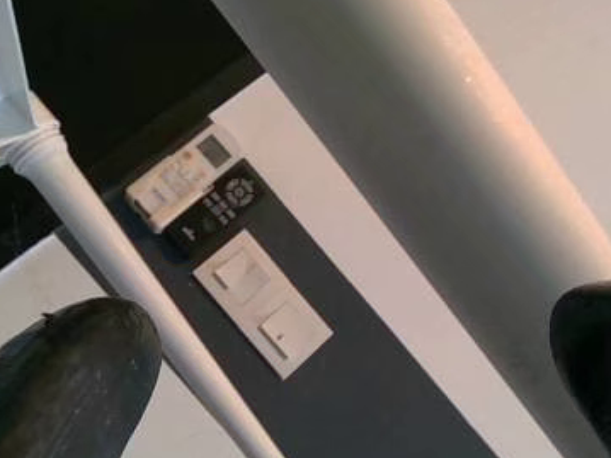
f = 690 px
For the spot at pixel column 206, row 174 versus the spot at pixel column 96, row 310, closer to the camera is the spot at pixel column 96, row 310.
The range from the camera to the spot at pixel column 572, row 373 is 10cm.
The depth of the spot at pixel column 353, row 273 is 72cm.
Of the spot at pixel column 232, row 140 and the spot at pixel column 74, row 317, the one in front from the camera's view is the spot at pixel column 74, row 317.
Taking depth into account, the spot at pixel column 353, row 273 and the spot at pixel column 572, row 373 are 62cm apart.
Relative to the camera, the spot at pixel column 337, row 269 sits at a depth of 72cm.
